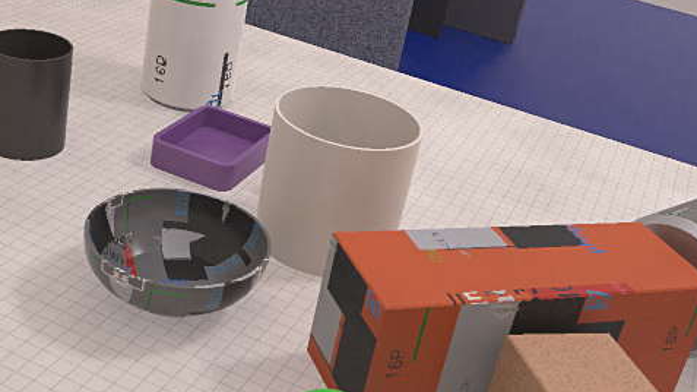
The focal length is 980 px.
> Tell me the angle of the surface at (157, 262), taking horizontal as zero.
Approx. 0°
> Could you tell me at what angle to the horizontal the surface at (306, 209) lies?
Approx. 89°
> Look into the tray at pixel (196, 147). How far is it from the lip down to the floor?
Approx. 14 mm
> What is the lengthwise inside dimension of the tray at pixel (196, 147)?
Approx. 65 mm
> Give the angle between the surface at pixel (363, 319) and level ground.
Approx. 90°
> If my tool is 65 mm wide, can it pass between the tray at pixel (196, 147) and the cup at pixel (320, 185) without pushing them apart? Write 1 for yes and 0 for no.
0
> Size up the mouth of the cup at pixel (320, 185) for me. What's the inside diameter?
Approx. 77 mm
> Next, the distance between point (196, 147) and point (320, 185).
Approx. 149 mm
